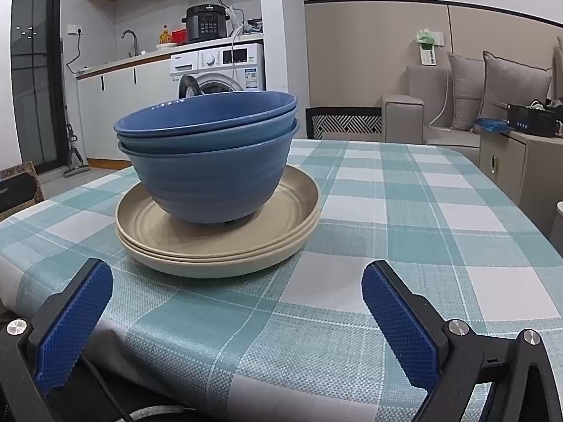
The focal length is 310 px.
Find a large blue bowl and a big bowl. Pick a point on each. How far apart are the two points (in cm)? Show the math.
Large blue bowl: at (213, 187), depth: about 22.3 cm
Big bowl: at (263, 131), depth: about 21.1 cm
Gap across the image: about 5.3 cm
Depth gap = 22.3 - 21.1 = 1.2 cm
Total distance = sqrt(gap across the image^2 + depth gap^2) = sqrt(5.3^2 + 1.2^2) = 5.4 cm
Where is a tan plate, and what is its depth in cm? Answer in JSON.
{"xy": [290, 211], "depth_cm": 27.8}
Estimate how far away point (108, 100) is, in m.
2.285
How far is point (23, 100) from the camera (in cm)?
199.9
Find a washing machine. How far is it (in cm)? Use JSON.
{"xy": [227, 68], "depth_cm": 165.0}
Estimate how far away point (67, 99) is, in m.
2.354
